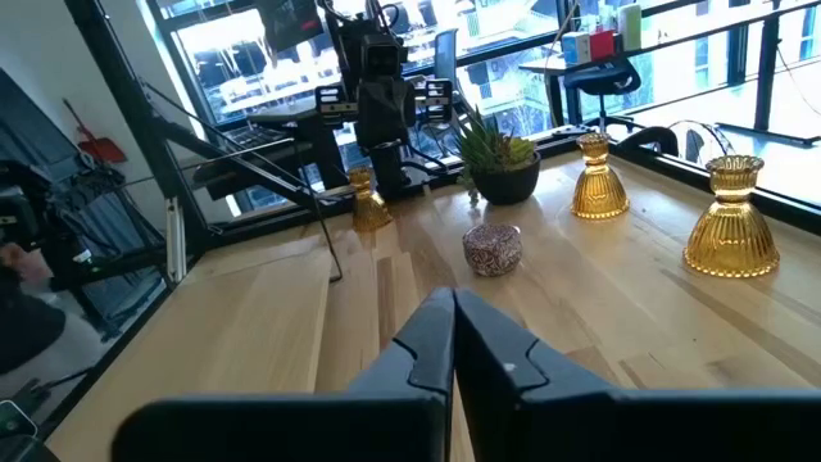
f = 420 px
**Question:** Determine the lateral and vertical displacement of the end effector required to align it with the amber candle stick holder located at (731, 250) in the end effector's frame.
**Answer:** 25.5 cm right, 8.2 cm down

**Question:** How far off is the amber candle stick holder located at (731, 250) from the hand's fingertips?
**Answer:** Roughly 35.0 cm

